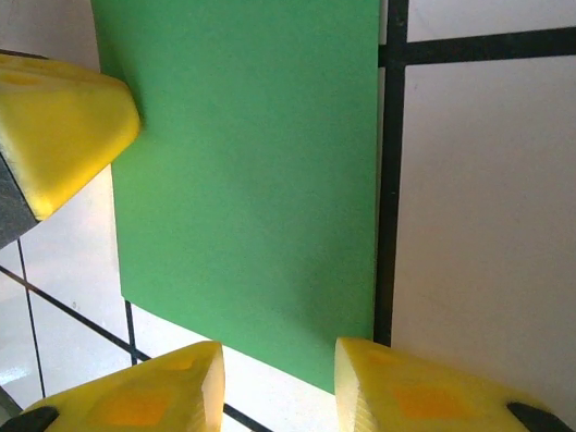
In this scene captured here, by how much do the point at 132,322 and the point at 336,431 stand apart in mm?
88

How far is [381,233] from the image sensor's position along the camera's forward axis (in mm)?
88

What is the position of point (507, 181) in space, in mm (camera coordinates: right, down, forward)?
(36, -6, 72)

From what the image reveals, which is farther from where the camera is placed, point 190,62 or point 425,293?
point 190,62

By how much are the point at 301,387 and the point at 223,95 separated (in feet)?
0.25

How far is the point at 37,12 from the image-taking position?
0.15m

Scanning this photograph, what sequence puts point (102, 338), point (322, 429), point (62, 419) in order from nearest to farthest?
1. point (62, 419)
2. point (322, 429)
3. point (102, 338)

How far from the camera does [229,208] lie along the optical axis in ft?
0.37

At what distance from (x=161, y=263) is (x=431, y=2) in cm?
10.6

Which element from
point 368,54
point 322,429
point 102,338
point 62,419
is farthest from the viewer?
point 102,338

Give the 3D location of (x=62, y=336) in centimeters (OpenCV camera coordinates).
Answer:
(-11.0, 5.9, 20.6)

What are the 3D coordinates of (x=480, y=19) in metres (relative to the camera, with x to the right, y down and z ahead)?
(0.031, -0.032, 0.069)

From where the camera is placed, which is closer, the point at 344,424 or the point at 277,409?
the point at 344,424

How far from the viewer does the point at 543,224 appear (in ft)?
0.23

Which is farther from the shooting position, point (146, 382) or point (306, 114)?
point (306, 114)

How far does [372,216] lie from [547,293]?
32 mm

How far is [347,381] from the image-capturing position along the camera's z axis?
0.08 meters

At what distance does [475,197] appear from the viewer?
7.5cm

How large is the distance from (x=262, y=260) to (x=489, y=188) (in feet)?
0.19

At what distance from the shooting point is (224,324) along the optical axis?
12.5 centimetres

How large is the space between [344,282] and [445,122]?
1.58 inches

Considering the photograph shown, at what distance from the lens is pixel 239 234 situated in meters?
0.11

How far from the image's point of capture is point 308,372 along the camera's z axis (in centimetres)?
10.9
